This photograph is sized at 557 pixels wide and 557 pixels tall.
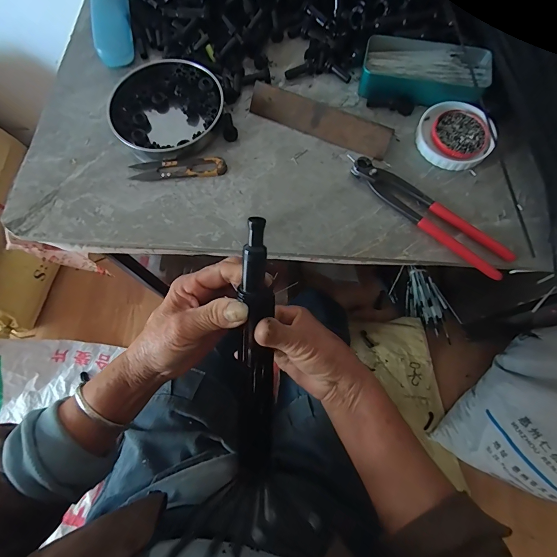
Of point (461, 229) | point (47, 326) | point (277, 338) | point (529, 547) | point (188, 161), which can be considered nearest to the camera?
point (277, 338)

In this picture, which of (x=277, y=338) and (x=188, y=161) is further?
(x=188, y=161)

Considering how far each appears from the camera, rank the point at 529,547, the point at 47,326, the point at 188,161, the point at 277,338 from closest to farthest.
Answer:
1. the point at 277,338
2. the point at 188,161
3. the point at 529,547
4. the point at 47,326

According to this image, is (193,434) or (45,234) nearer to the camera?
(45,234)

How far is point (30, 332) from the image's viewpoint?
1.152 metres

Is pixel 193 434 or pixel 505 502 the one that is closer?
pixel 193 434

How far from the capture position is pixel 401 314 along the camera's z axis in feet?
3.681

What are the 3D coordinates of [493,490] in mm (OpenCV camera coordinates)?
(687, 676, 1059)

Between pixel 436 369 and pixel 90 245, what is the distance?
1103mm

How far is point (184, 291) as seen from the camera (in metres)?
0.284

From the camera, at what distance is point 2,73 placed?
3.499ft

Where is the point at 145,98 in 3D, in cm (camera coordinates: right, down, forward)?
(-18.0, -24.4, 44.9)

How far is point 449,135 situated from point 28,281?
4.147ft

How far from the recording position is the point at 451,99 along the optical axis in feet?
1.352

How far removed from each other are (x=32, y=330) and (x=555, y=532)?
1.907 metres

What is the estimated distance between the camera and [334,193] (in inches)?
15.66

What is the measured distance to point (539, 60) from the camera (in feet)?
1.247

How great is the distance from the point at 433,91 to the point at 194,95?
30.3 centimetres

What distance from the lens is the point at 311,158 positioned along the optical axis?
414 mm

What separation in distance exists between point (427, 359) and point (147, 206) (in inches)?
39.57

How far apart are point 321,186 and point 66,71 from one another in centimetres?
41.2

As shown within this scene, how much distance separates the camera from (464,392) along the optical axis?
105.4 cm

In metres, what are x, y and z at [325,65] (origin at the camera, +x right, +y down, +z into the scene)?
(0.064, -0.288, 0.449)
